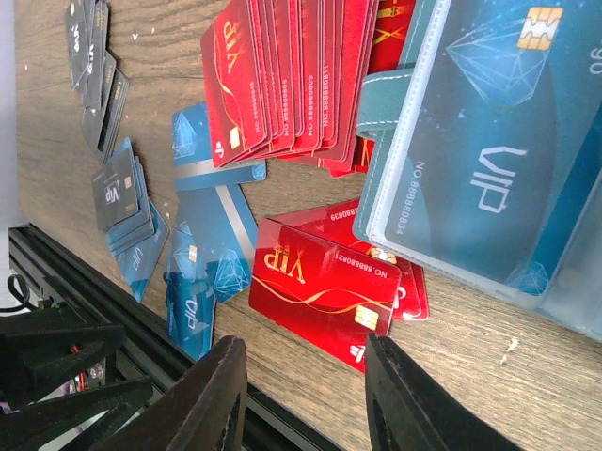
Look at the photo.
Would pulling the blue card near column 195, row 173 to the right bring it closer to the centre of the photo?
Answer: Yes
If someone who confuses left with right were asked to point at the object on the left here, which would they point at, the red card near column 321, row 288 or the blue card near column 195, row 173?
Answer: The red card
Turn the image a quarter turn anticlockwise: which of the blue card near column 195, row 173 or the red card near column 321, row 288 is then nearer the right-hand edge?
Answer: The red card
